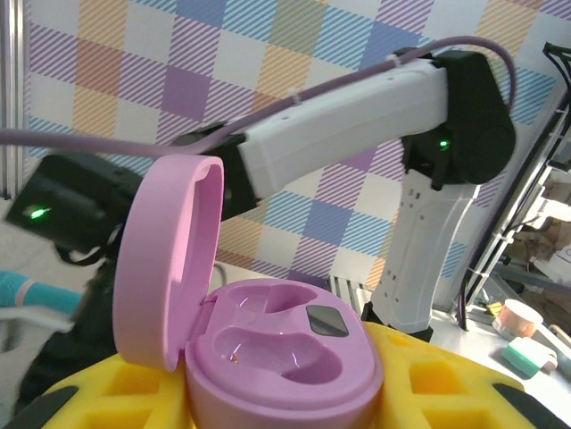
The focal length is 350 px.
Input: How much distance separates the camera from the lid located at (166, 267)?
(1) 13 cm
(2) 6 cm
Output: (2) 6 cm
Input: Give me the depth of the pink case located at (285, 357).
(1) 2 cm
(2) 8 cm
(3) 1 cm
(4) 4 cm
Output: (2) 8 cm
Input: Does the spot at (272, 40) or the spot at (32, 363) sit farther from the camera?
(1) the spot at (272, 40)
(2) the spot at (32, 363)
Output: (1) the spot at (272, 40)
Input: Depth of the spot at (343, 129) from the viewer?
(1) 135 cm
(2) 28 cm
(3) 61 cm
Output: (2) 28 cm
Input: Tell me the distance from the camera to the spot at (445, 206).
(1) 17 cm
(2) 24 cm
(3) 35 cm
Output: (3) 35 cm
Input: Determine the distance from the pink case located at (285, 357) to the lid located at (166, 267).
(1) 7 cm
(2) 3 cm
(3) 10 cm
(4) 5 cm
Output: (2) 3 cm
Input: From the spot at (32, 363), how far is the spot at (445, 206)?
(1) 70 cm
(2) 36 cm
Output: (2) 36 cm
